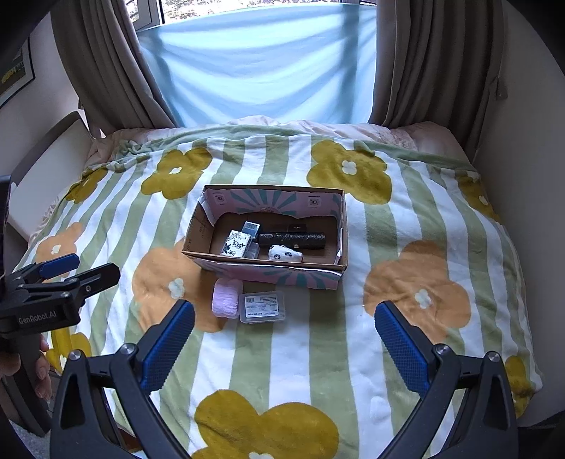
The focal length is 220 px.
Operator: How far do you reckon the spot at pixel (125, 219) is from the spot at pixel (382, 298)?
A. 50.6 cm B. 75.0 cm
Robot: B
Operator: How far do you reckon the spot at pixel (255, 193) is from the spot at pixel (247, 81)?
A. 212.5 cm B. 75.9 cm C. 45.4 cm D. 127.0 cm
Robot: B
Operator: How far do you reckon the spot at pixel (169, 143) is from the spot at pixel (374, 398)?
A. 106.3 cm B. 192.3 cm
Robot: A
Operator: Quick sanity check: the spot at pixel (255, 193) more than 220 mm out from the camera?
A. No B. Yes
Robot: B
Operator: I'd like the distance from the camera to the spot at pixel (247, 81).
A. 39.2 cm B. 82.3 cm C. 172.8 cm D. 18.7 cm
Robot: B
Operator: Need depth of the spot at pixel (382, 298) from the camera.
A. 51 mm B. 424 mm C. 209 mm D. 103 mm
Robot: B
